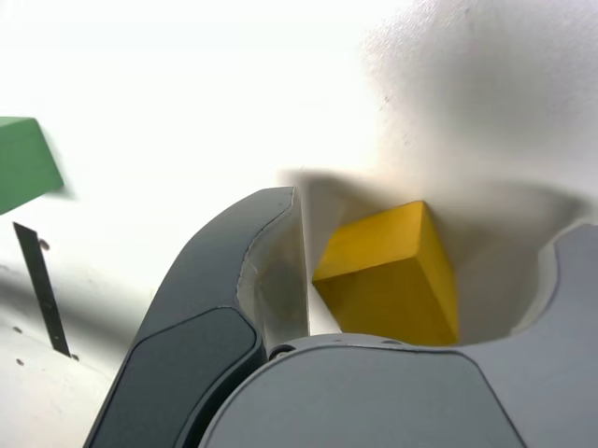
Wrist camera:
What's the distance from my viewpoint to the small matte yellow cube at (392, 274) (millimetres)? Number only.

121

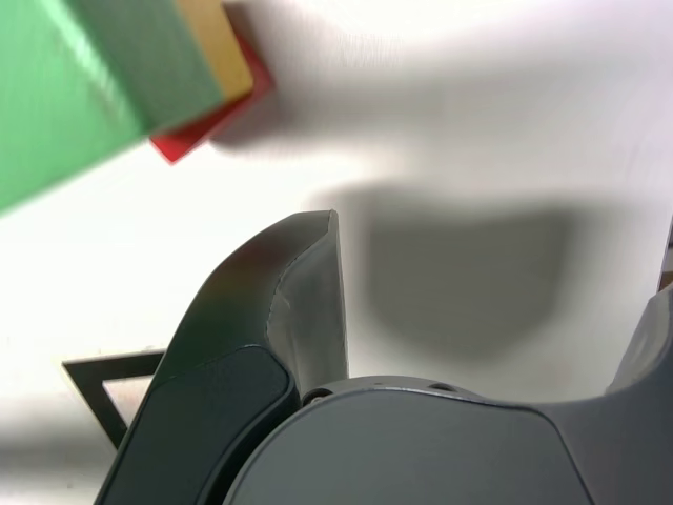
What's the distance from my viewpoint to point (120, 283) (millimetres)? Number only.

214

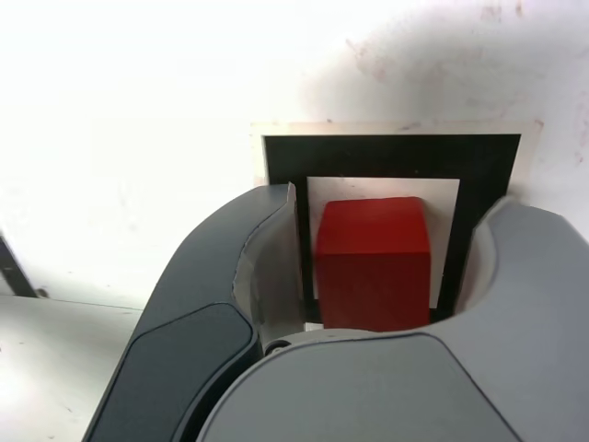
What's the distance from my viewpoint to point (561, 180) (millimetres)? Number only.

135

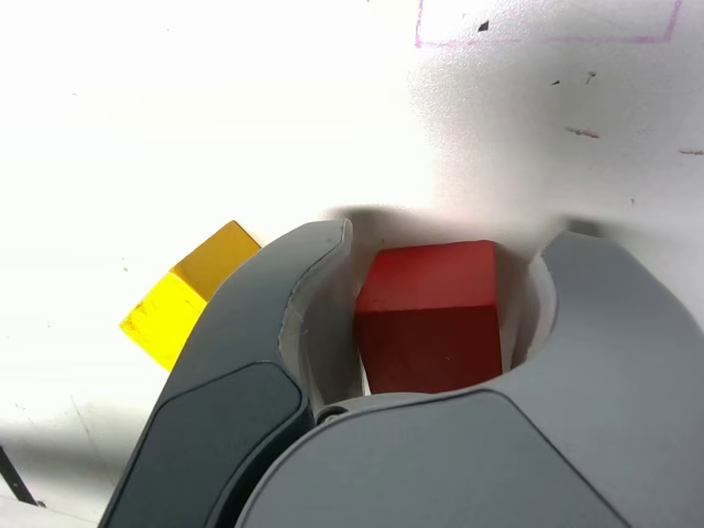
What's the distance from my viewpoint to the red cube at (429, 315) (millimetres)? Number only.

115

